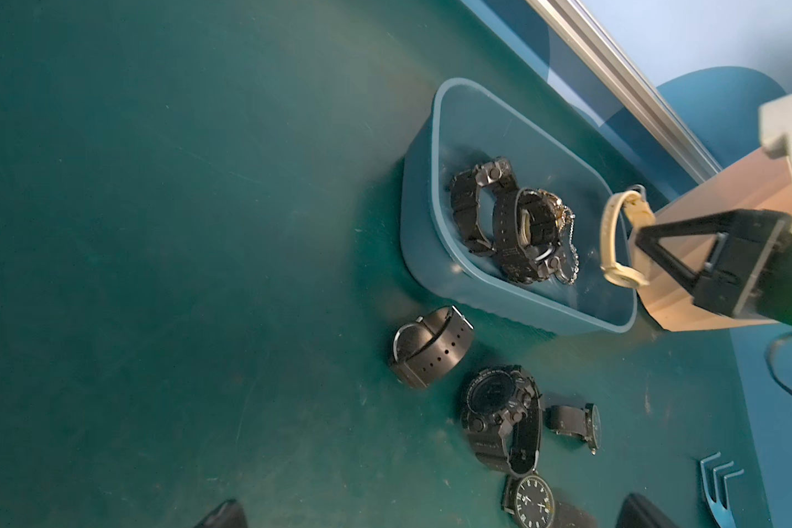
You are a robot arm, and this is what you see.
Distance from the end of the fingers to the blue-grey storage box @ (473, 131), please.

Around 0.287m

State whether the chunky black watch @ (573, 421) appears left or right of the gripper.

Right

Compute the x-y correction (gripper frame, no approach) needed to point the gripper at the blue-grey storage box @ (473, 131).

Right 0.035m, up 0.051m

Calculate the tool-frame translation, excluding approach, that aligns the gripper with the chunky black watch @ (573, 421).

Right 0.120m, down 0.157m

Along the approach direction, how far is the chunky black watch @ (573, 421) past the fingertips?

Around 0.171m

